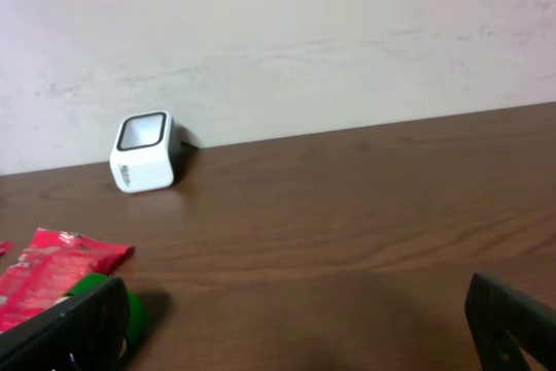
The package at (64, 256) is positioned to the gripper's left.
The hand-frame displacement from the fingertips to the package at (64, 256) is 23.7 cm left, 13.7 cm down and 20.5 cm forward.
